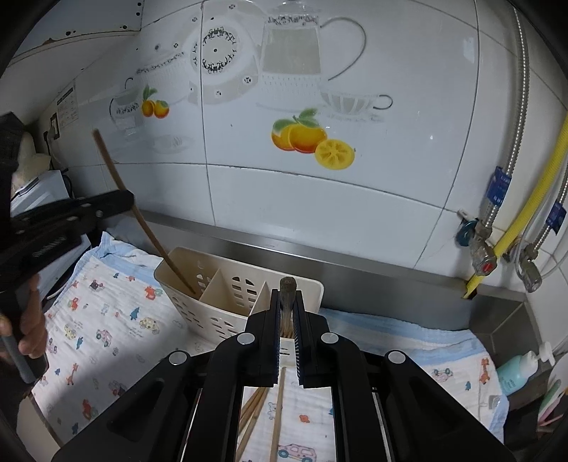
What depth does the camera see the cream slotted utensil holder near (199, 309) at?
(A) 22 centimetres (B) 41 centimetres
A
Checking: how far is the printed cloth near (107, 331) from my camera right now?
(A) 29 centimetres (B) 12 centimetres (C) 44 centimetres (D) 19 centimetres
A
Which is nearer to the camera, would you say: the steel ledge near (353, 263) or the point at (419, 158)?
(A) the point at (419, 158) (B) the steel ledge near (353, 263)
A
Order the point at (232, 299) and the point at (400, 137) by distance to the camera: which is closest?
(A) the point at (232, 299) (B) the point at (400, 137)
B
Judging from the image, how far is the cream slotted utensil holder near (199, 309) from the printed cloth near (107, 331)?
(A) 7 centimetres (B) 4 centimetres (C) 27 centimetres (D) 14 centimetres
C
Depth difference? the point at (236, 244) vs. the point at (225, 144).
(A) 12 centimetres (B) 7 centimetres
B
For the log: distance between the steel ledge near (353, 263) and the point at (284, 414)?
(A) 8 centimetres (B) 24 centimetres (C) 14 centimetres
B
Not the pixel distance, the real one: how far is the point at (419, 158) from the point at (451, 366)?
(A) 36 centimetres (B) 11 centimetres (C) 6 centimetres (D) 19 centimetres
A
